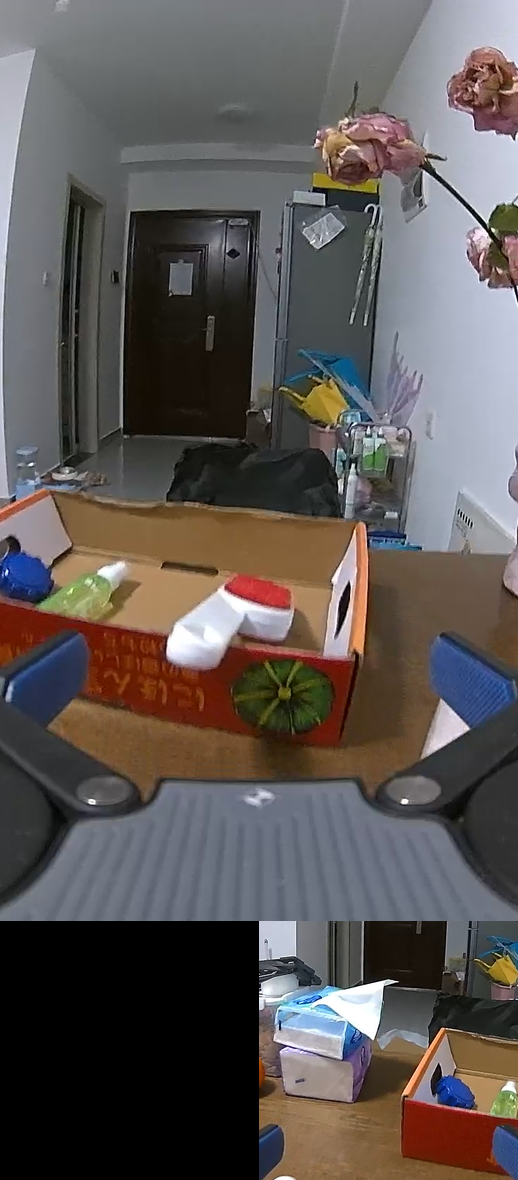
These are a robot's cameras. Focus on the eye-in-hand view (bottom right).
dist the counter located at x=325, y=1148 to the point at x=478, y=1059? approx. 28.1 centimeters
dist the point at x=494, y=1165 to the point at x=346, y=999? approx. 28.6 centimeters
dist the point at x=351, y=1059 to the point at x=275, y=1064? approx. 13.8 centimeters
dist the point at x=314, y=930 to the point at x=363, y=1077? approx. 280.5 centimeters
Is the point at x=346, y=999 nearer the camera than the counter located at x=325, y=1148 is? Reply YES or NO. NO
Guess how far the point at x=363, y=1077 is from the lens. approx. 47.4 centimeters
